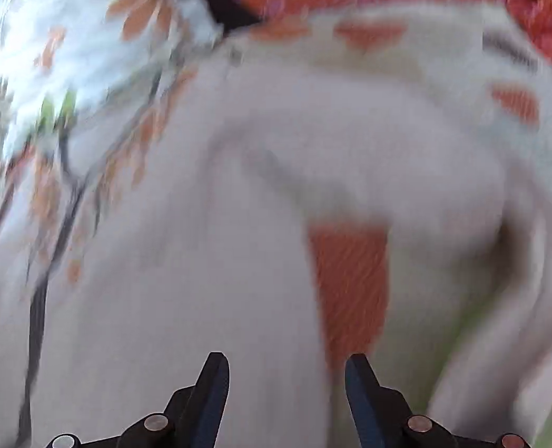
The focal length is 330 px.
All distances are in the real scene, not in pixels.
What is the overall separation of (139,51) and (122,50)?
0.025 meters

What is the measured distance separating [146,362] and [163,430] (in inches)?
4.30

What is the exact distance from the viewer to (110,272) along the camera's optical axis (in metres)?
0.206

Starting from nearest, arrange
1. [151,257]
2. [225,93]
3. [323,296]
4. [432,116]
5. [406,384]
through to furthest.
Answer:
[406,384]
[323,296]
[151,257]
[432,116]
[225,93]

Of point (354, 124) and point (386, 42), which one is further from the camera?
point (386, 42)

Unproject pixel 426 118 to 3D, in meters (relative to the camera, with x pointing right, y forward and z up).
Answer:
(0.118, 0.232, 0.089)

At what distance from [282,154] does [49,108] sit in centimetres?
41.7

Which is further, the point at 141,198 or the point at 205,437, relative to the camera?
the point at 141,198

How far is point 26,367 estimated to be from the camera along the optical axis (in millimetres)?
183

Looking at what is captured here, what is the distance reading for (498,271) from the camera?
0.502 feet

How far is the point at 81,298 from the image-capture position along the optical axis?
0.200 metres

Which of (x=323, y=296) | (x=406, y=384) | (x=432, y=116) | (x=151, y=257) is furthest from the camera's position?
(x=432, y=116)

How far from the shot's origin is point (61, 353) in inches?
7.04

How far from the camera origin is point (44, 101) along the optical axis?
389mm

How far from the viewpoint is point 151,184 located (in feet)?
0.806

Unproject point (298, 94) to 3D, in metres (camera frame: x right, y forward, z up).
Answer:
(0.020, 0.276, 0.118)

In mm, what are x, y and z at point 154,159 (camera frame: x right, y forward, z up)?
(-104, 264, 59)

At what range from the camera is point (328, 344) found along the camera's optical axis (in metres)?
0.152

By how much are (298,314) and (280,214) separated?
6.8cm

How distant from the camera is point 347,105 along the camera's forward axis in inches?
10.11

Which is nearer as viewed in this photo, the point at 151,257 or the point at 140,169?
the point at 151,257

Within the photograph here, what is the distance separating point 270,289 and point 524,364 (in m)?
0.145

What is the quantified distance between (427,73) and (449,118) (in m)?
0.067
